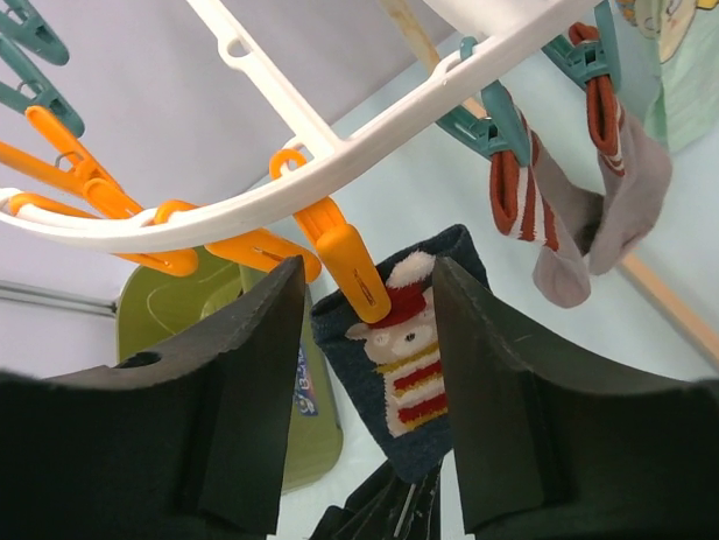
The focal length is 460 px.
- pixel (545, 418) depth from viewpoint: 2.6 in
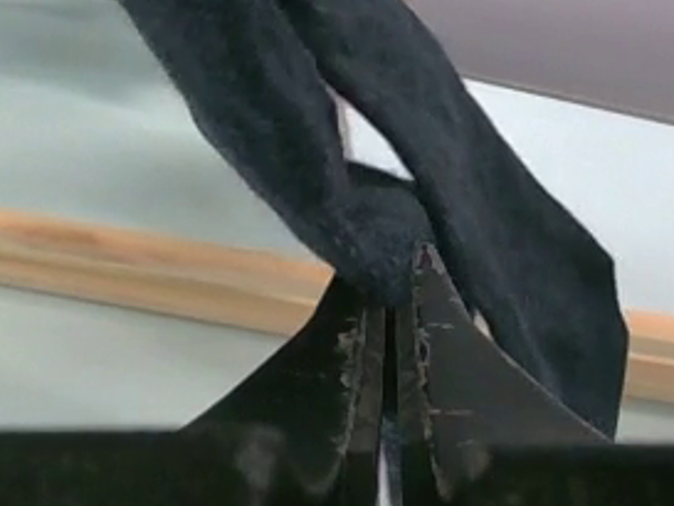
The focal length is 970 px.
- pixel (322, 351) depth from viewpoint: 4.0 in
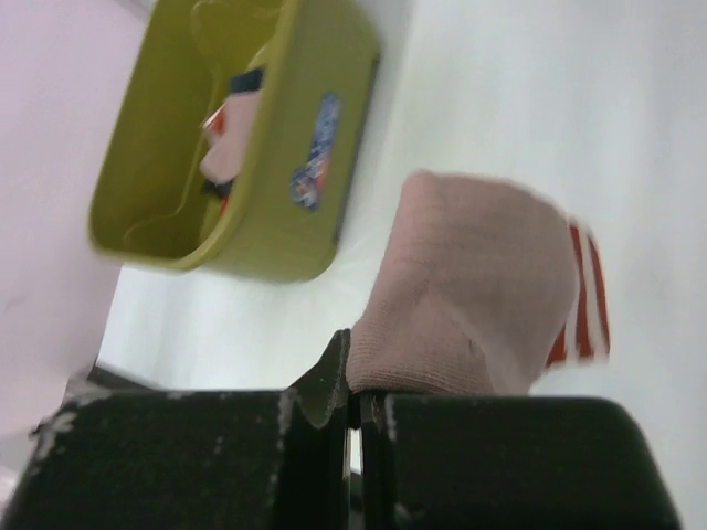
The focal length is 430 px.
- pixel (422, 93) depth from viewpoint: 18.3 in
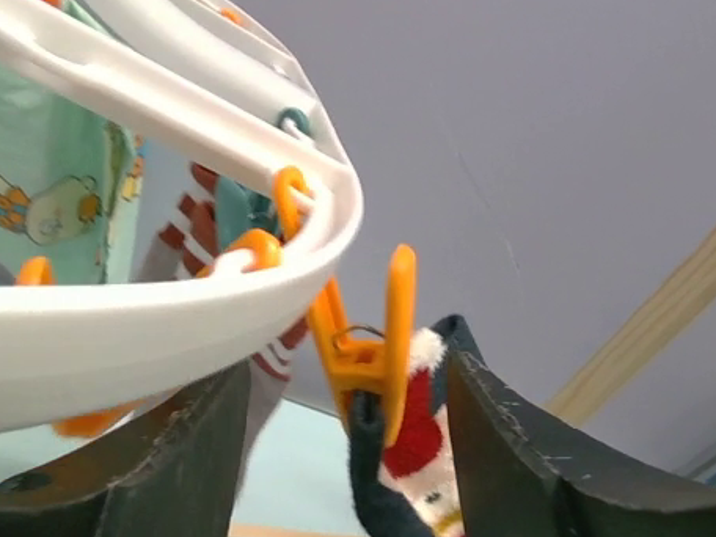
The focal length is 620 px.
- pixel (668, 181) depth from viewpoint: 20.1 in
